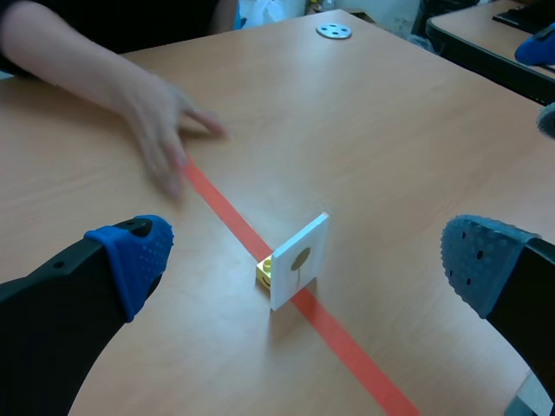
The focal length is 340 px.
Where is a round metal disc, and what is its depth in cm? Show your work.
Location: (334, 30)
Edge pixels: (316, 30), (351, 30)
Apparent size = 351 - 316 = 35 px
Physical size ≈ 6.9 cm
Depth = focal length · physical size / apparent size = 340 · 6.9 / 35 = 67.0 cm
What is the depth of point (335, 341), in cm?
27.9
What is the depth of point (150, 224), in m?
0.100
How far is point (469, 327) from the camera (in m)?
0.296
